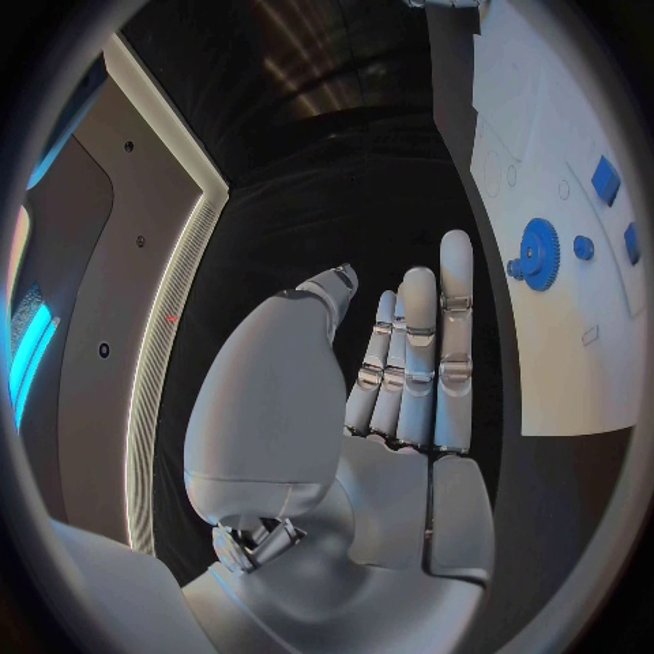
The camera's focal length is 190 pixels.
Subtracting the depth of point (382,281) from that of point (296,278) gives 14.4cm.
